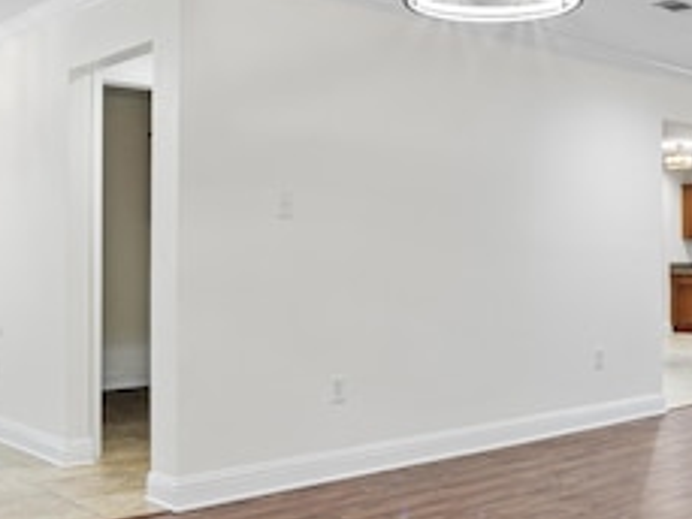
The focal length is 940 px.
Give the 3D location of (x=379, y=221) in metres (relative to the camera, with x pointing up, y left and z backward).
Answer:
(0.21, -0.20, -5.21)

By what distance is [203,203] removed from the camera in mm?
4592

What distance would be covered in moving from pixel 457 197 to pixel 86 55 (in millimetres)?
2199

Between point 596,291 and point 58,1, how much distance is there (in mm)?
3824

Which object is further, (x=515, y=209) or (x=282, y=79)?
(x=515, y=209)

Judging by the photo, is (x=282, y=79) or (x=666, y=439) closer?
(x=282, y=79)

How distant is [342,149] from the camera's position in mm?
5047

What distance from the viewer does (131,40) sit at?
4866 mm

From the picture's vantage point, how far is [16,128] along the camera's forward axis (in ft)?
20.0

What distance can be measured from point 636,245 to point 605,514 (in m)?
2.83

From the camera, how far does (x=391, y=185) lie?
17.3 ft

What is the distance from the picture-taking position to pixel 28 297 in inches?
232

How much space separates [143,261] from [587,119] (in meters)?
4.29

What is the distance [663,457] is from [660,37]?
2.68m

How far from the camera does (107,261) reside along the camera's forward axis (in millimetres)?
8513

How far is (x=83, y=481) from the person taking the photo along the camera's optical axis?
202 inches

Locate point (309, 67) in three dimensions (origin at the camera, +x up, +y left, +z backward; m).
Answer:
(1.00, 0.17, -4.93)

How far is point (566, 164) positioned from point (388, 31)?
1.67m

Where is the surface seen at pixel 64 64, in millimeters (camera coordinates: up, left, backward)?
(1097, 1542, -5509)

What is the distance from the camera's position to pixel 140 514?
4486 mm
